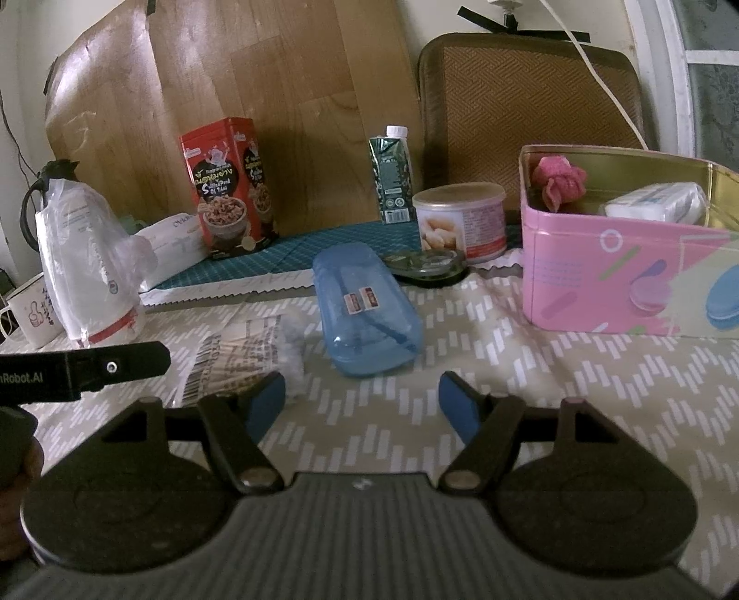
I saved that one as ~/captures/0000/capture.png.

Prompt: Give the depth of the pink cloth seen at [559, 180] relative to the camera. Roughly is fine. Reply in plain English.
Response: About 32 centimetres from the camera.

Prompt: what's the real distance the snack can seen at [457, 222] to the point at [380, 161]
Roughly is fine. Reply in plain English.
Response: Approximately 20 centimetres.

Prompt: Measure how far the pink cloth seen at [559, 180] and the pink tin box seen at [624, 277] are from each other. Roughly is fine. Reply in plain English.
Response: Somewhere around 23 centimetres.

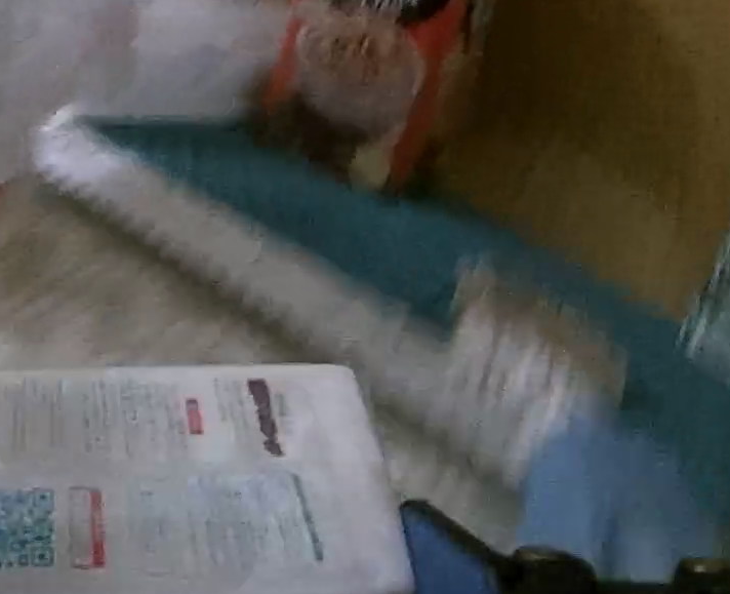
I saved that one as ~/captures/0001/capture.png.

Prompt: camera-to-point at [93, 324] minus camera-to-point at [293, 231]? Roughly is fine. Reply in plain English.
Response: -9 centimetres.

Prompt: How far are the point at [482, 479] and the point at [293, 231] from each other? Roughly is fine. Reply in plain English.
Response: 14 centimetres

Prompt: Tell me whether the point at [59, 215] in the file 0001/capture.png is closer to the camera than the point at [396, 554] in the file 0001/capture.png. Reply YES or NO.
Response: NO.

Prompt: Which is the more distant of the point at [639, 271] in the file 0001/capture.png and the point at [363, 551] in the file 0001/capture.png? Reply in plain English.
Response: The point at [639, 271] in the file 0001/capture.png sits farther back.

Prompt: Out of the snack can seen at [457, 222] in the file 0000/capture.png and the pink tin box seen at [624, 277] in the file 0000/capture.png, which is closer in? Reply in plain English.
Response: The pink tin box, it seems.

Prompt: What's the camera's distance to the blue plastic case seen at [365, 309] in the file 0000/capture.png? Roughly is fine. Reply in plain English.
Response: Somewhere near 18 centimetres.

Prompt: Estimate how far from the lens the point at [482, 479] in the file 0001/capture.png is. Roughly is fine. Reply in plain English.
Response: The point at [482, 479] in the file 0001/capture.png sits about 23 centimetres away.

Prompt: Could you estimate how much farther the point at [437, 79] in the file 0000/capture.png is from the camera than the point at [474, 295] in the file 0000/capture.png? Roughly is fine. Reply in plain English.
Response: Estimated 18 centimetres.

